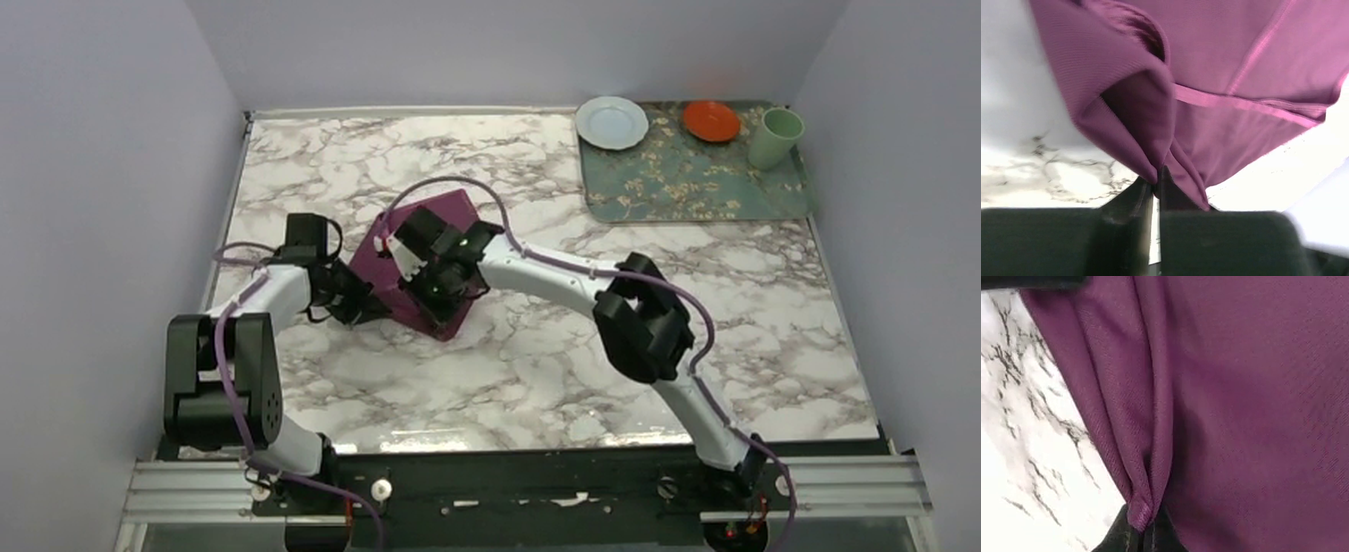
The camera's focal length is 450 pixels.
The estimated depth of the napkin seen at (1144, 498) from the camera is 13.3 cm.
